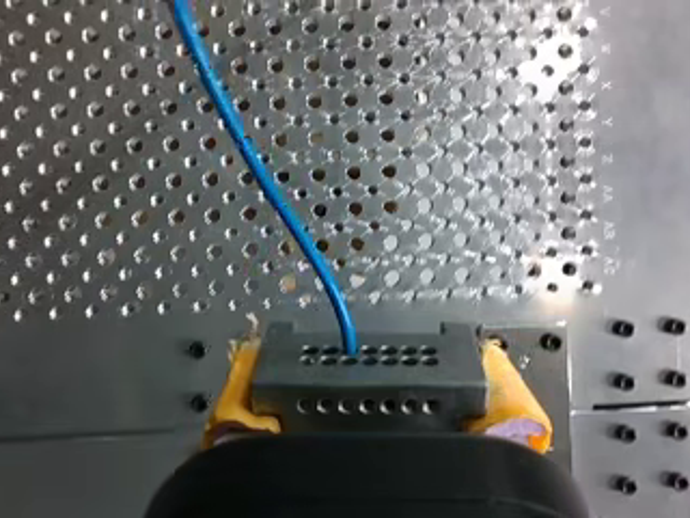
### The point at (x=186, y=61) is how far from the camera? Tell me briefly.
It's about 36.3 cm away.

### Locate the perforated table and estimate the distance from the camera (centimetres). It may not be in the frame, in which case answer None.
(x=37, y=152), 36.5 cm

